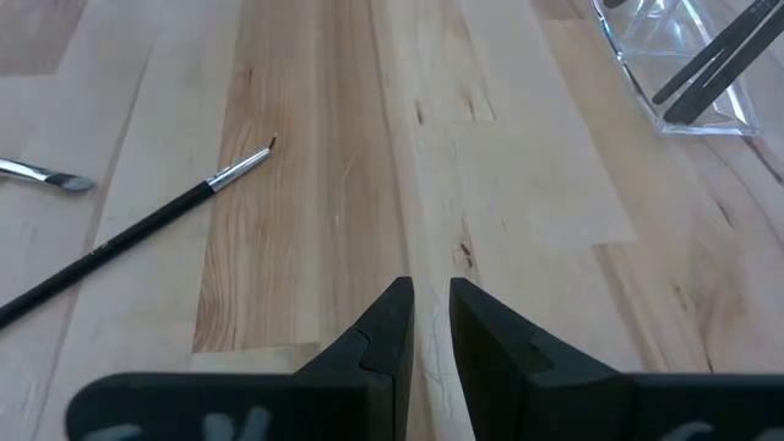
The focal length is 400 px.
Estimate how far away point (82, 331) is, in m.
0.137
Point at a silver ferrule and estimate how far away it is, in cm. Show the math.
Location: (235, 170)
Endpoints: (210, 186), (270, 152)
Apparent span = sqrt((270 - 210)**2 + (186 - 152)**2) = 69 px
Real span ~ 2.9 cm
Depth = focal length * real span / apparent span = 400 * 2.9 / 69 = 16.8 cm
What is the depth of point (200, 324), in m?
0.140
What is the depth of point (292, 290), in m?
0.148
